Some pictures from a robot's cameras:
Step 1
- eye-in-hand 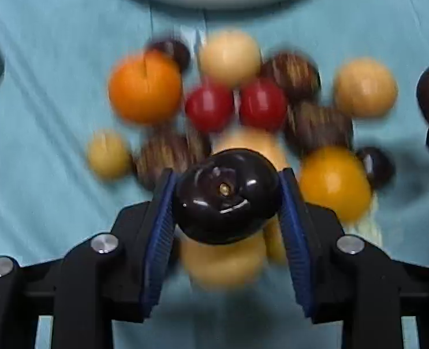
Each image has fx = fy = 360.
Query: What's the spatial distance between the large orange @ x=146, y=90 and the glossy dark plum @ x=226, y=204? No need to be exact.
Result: Roughly 11 cm
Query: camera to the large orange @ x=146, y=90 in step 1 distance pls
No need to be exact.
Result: Roughly 19 cm
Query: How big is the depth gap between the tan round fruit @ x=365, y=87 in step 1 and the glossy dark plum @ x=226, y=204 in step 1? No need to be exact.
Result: Roughly 10 cm
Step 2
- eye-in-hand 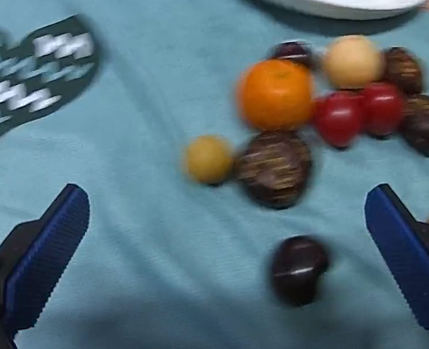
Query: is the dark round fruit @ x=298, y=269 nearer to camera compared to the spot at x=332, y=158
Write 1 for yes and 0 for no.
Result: 1
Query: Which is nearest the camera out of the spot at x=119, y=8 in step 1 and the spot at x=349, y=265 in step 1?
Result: The spot at x=349, y=265 in step 1
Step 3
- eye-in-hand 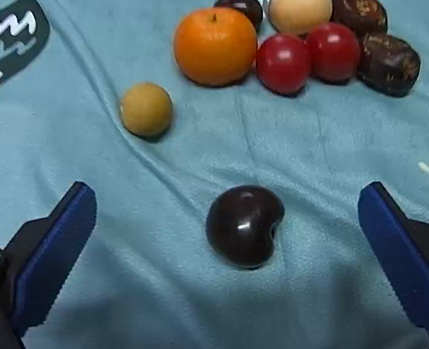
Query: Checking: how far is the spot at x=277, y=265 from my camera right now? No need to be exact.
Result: Roughly 14 cm
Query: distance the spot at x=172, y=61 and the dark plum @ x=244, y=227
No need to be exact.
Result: Roughly 11 cm
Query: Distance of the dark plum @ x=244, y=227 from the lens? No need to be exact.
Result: Roughly 13 cm
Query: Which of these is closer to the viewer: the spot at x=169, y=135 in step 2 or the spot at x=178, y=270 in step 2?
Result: The spot at x=178, y=270 in step 2
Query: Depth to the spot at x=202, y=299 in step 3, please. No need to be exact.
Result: Roughly 13 cm
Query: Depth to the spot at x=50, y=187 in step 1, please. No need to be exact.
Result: Roughly 19 cm
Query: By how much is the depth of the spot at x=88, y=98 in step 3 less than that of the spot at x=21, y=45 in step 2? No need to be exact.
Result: 4 cm
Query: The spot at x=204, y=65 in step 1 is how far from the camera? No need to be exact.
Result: Roughly 22 cm
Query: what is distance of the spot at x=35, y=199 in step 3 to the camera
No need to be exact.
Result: Roughly 15 cm
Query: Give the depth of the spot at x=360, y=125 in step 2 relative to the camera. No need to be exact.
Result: Roughly 19 cm
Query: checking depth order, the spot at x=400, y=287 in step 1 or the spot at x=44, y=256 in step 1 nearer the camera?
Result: The spot at x=400, y=287 in step 1
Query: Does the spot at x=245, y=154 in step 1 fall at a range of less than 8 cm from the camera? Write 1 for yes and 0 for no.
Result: 0
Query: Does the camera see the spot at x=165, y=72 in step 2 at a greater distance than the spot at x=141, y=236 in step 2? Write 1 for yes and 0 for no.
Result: 1
